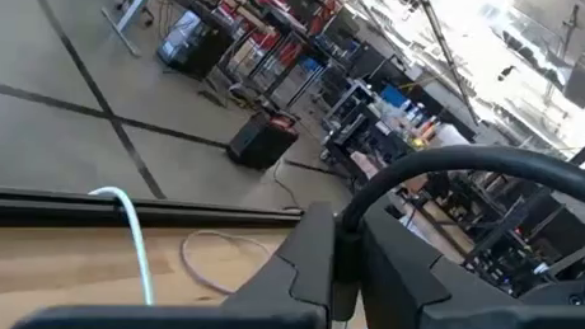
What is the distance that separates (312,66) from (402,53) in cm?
100.3

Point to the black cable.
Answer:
(366, 201)

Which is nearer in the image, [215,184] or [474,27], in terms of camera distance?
[215,184]

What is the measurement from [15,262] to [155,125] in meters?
2.34

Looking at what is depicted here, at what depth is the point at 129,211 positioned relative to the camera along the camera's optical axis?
0.36 m

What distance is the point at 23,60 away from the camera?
2.07 m

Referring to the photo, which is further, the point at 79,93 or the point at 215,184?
the point at 215,184

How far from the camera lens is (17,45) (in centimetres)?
214.8

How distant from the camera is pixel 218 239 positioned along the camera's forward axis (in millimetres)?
485

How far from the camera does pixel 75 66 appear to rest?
7.860ft

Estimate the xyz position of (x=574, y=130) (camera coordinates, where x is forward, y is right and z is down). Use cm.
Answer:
(392.9, 276.2, -33.6)

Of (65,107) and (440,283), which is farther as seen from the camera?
(65,107)

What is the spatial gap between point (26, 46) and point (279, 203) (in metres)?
1.75

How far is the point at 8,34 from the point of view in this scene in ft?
7.07

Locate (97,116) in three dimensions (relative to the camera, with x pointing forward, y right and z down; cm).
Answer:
(216.9, -102.1, -25.4)

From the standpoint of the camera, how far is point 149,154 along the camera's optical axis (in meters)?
2.22

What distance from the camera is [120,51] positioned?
301.0 cm

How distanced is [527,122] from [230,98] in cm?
299.3
